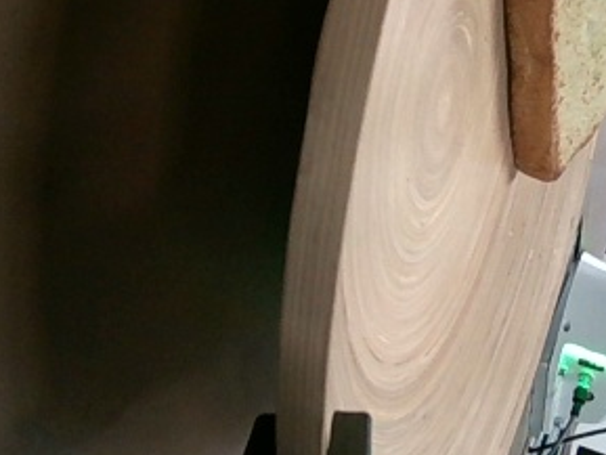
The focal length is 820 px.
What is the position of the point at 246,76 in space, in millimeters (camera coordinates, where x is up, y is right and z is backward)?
(34, -13, -183)

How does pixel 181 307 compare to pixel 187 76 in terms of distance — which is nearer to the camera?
pixel 187 76

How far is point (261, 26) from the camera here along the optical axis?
0.183 m

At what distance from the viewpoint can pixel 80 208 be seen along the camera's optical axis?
0.476ft

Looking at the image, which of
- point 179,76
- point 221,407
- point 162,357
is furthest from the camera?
point 221,407

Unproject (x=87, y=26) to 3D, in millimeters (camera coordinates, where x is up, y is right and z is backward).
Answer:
(33, -35, -134)

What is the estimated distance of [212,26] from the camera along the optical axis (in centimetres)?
16.6

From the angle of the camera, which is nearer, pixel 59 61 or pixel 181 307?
pixel 59 61

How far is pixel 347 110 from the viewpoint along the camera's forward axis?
0.124m

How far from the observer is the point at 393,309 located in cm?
22.4

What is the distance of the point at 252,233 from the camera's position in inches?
8.05

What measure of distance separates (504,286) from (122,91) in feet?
0.671

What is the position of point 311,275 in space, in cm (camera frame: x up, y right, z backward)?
(-0.7, 0.2, -13.0)

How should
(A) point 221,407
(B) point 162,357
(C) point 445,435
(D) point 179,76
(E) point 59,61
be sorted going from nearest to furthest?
(E) point 59,61 < (D) point 179,76 < (B) point 162,357 < (A) point 221,407 < (C) point 445,435

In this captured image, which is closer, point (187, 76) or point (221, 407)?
point (187, 76)

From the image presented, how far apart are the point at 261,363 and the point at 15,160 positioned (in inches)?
4.60

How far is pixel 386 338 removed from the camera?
8.81 inches

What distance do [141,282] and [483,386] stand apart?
0.592 feet

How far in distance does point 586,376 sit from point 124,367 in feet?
2.538

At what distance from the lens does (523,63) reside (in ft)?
0.821

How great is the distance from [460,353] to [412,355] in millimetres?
42

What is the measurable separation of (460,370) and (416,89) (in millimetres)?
123

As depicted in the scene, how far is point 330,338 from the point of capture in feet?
0.431
